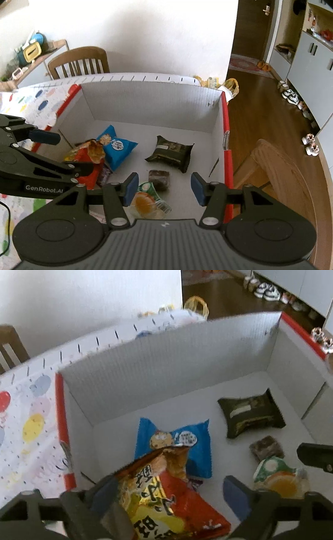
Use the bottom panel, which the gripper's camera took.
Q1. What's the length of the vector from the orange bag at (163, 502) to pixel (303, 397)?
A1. About 8.6 inches apart.

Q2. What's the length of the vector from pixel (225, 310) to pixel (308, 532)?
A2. About 77.8 inches apart.

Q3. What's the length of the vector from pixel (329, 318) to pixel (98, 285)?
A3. About 64.4 inches apart.

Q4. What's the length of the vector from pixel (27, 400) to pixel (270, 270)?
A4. About 88.1 inches apart.

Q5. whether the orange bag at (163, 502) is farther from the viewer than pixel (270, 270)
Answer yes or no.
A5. No

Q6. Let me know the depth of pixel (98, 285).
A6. I'd say 35.6 inches.

